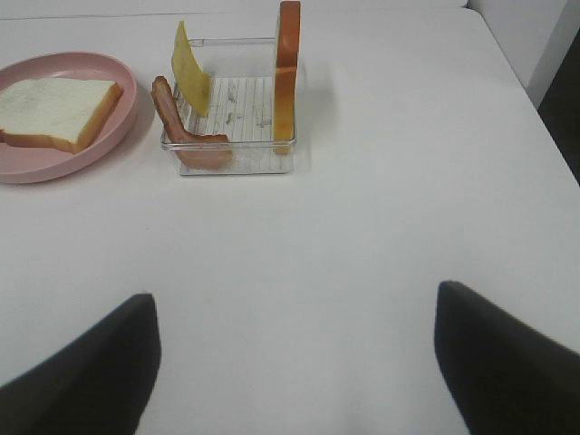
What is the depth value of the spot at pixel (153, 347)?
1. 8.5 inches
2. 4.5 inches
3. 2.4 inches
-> 2
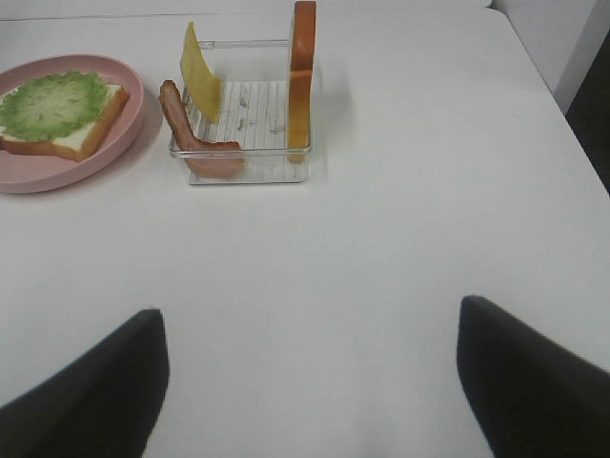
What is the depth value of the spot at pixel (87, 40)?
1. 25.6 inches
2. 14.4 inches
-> 1
